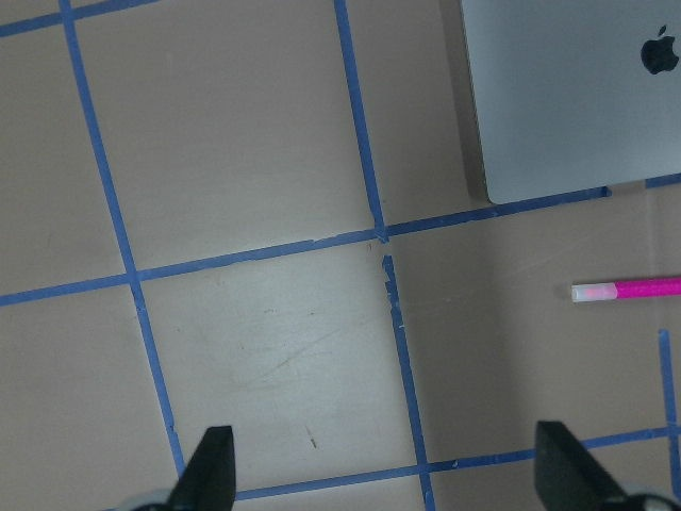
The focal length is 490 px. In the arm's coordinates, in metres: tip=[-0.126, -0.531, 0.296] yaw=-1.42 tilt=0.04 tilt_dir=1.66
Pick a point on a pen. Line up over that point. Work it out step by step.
Pen: pixel (649, 287)
Where the gripper would land: (372, 282)
Error right in the picture ≈ 0.247 m
Error up in the picture ≈ -0.005 m
Picture right, in the arm's axes = (cos(yaw), sin(yaw)) = (cos(-1.42), sin(-1.42)) = (0.150, -0.989)
Picture up, in the arm's axes = (-sin(yaw), cos(yaw)) = (0.989, 0.150)
Move = error right × picture right + error up × picture up = 0.247 × (0.150, -0.989) + (-0.005) × (0.989, 0.150) = (0.032, -0.245) m
Target = tip + move = (-0.126, -0.531) + (0.032, -0.245) = (-0.094, -0.776) m
Length of the move = √(0.032² + (-0.245)²) = 0.247 m
Already lined up (within 0.02 m)? 0.247 ≥ 0.02, so no
